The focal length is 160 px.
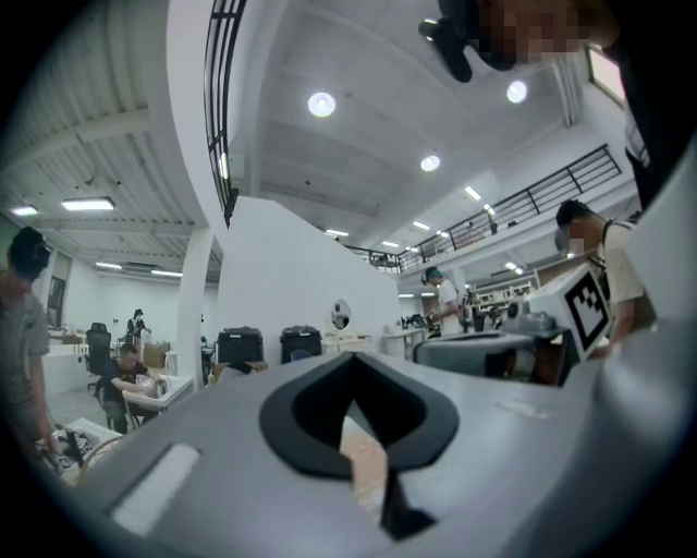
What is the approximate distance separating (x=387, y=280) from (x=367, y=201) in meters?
4.524

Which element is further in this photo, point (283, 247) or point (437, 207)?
point (437, 207)

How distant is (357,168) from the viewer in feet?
18.016

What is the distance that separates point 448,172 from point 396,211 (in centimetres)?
279.2

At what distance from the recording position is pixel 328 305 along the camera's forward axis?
3351 mm

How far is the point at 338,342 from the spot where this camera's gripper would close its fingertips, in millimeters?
3028

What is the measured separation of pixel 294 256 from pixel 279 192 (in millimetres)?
4442

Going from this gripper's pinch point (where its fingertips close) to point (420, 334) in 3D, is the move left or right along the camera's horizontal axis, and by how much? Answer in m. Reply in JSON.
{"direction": "right", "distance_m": 1.906}

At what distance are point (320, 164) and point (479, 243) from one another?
567.9cm

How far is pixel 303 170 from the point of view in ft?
17.614

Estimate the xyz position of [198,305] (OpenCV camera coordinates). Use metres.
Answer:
(-1.860, 0.419, 1.592)

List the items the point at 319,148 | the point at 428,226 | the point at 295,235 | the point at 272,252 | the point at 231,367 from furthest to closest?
the point at 428,226 > the point at 319,148 > the point at 295,235 > the point at 272,252 > the point at 231,367

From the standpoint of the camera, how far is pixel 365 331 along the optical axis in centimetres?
359.3

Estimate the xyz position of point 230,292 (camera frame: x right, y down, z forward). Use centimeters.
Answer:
(-208.3, 36.4, 250.7)

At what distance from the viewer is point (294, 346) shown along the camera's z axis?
6.783 ft

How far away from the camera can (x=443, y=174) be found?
510.7cm

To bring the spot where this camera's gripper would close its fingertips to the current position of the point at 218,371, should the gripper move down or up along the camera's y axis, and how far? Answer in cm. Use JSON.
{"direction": "down", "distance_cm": 106.3}

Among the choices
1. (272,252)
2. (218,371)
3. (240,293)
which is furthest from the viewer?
(272,252)

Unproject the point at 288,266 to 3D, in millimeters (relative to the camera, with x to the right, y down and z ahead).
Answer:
(-1218, -112, 3170)

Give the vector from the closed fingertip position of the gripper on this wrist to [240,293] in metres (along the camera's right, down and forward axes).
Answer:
(-1.933, 0.332, 2.473)

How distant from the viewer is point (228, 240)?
271.3cm

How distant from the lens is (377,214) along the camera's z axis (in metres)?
8.174

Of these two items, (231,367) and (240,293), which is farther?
(240,293)

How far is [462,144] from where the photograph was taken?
392.3 centimetres

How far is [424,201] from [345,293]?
5.115 m

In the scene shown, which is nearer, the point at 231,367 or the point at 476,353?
the point at 476,353

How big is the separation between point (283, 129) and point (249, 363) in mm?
5798
